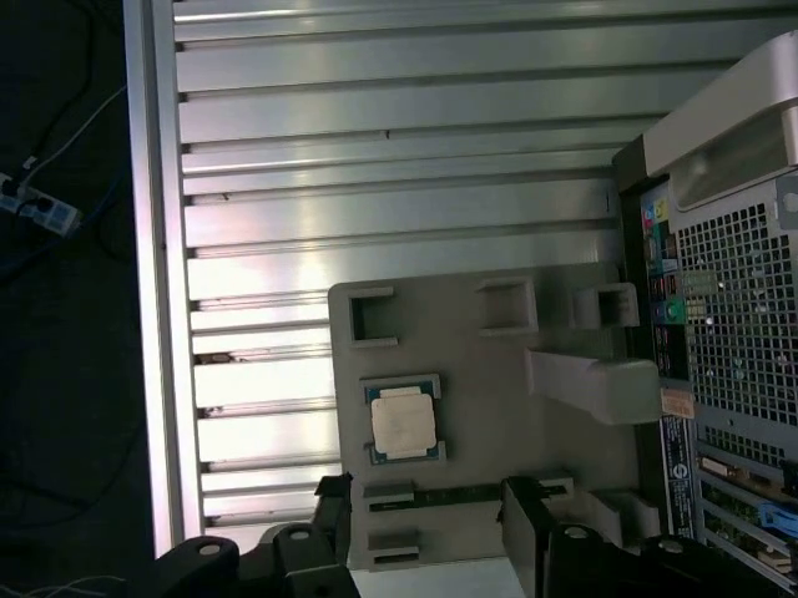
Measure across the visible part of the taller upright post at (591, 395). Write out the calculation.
Physical size ≈ 2.7 cm
Opposite edges: (590, 415), (595, 359)
Size in the image = √((595 − 590)² + (415 − 359)²) = 56 px
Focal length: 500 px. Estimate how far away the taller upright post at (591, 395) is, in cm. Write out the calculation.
Distance = focal length × physical size ÷ size in the image = 500 × 2.7 ÷ 56 = 24.1 cm
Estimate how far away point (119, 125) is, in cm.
118.1
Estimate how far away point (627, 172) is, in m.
0.342
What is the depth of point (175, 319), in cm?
36.1
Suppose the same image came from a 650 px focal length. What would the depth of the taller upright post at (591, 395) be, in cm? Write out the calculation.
Distance = focal length × physical size ÷ size in the image = 650 × 2.7 ÷ 56 = 31.3 cm
